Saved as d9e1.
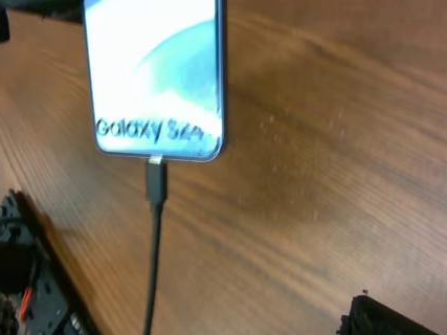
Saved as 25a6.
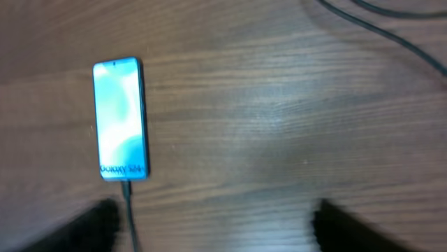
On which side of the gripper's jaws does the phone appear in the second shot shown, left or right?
left

